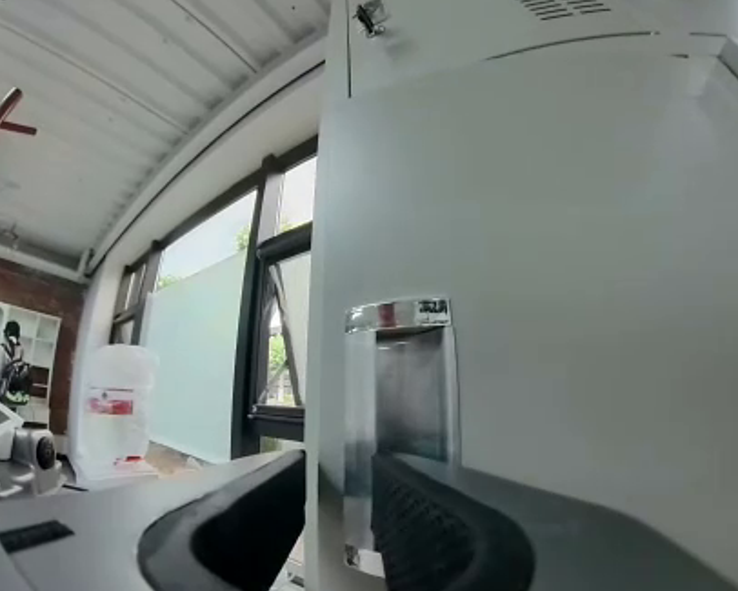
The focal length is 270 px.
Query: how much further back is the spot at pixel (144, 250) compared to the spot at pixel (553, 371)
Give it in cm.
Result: 232.0 cm.
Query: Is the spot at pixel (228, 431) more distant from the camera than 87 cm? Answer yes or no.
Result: yes
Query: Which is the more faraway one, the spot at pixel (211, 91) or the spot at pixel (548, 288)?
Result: That would be the spot at pixel (211, 91).
